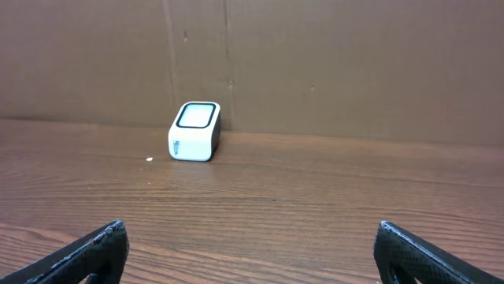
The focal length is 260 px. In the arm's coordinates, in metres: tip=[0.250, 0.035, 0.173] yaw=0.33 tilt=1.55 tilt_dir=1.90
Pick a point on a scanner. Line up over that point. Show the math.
Scanner: at (194, 131)
Where the gripper would land: below the image
Error right in the image ≈ -0.114 m
Error up in the image ≈ 0.393 m
Image right, in the arm's axes = (cos(yaw), sin(yaw)) = (cos(0.33), sin(0.33)) = (0.946, 0.324)
Image up, in the arm's axes = (-sin(yaw), cos(yaw)) = (-0.324, 0.946)
Move = error right · image right + error up · image up = -0.114 · (0.946, 0.324) + 0.393 · (-0.324, 0.946) = (-0.235, 0.335) m
Target = tip + move = (0.250, 0.035) + (-0.235, 0.335) = (0.015, 0.370) m
Distance to move = √((-0.235)² + 0.335²) = 0.409 m
Already lined up (within 0.02 m)? 0.409 ≥ 0.02, so no
